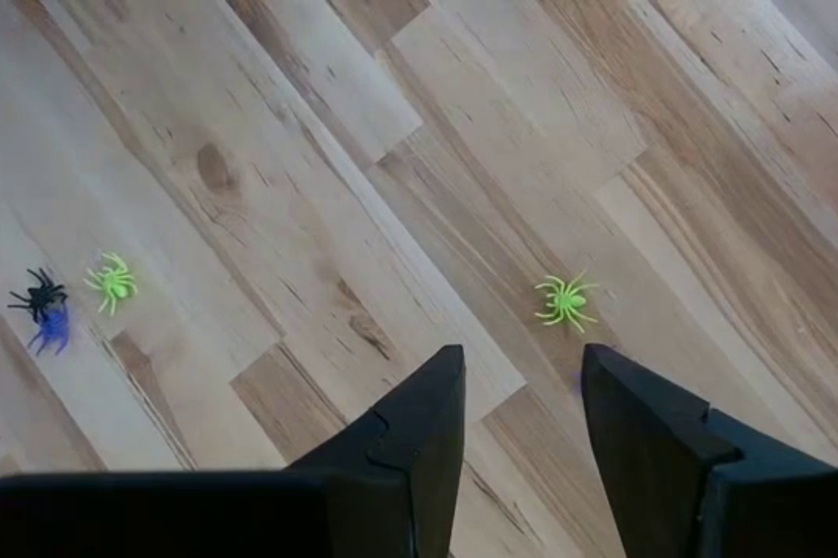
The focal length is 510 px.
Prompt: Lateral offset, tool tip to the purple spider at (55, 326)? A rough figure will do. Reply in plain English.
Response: Maybe 26 centimetres to the left.

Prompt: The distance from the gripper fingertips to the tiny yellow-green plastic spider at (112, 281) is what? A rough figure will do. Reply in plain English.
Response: Close to 29 centimetres.

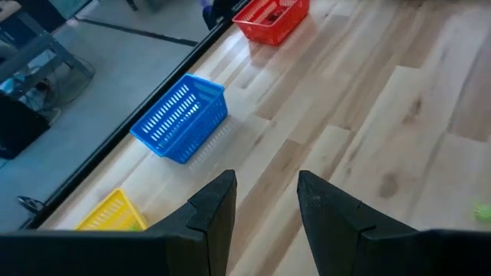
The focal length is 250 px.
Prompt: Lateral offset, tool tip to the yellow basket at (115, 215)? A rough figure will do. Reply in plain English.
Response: Maybe 21 centimetres to the left.

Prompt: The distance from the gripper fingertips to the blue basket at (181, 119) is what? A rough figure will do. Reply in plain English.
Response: Close to 41 centimetres.

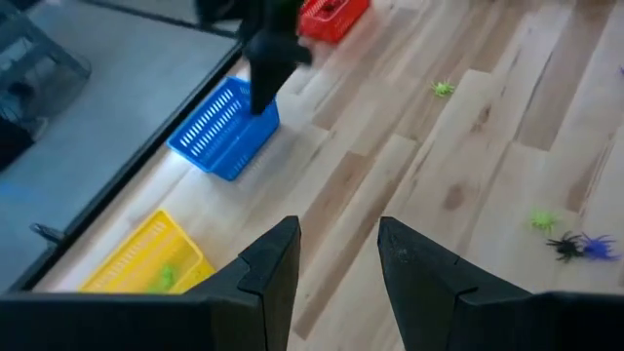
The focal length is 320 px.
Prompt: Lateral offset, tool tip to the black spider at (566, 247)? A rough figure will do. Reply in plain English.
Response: Maybe 24 centimetres to the right.

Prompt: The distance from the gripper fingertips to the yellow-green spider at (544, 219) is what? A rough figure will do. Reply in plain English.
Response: Close to 32 centimetres.

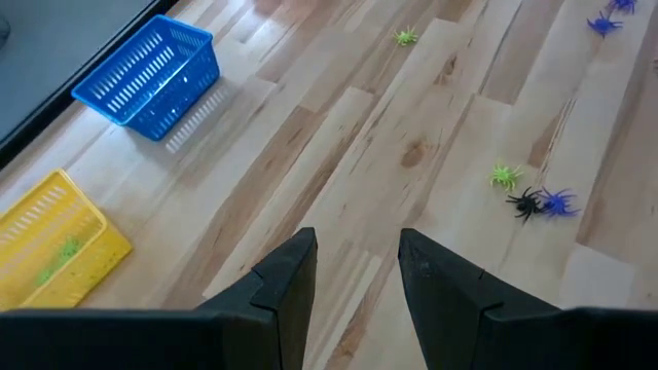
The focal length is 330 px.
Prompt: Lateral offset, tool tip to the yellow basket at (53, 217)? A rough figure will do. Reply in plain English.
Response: Maybe 31 centimetres to the left.

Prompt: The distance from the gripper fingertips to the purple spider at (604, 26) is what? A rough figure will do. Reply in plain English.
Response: Close to 45 centimetres.

